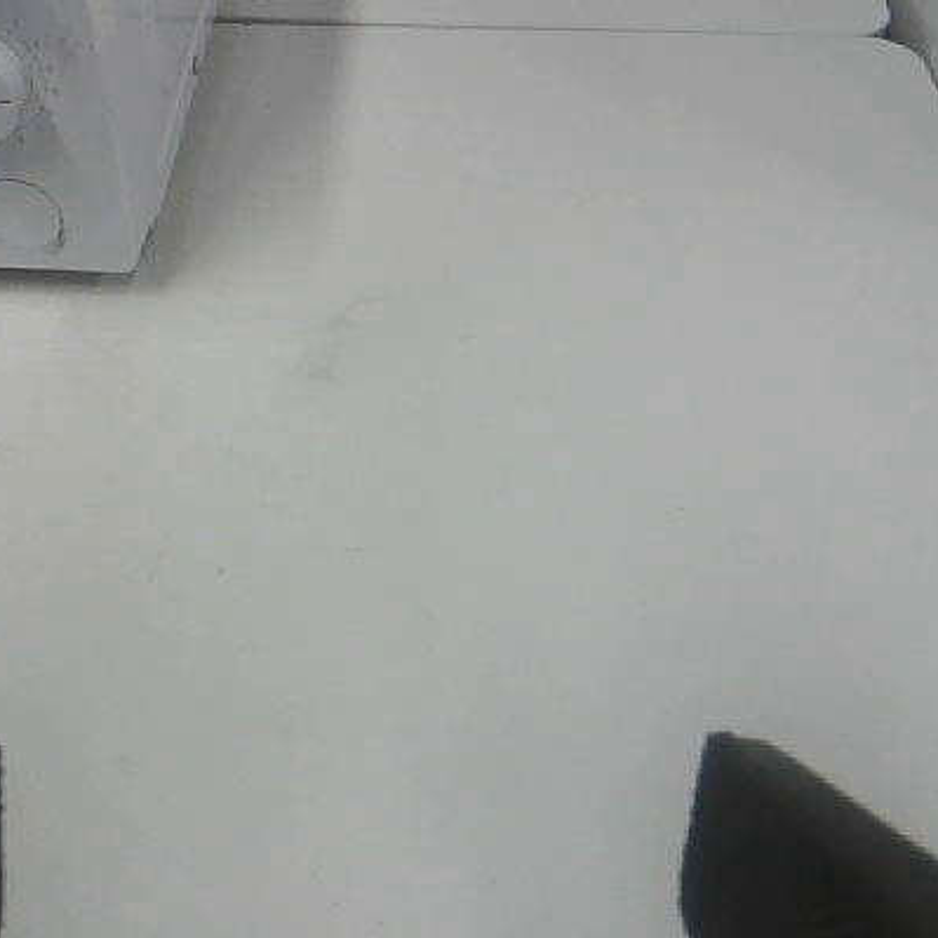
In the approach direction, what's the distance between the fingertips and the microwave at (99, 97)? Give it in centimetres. 38.4
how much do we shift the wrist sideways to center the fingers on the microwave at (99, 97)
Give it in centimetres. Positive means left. 8.6
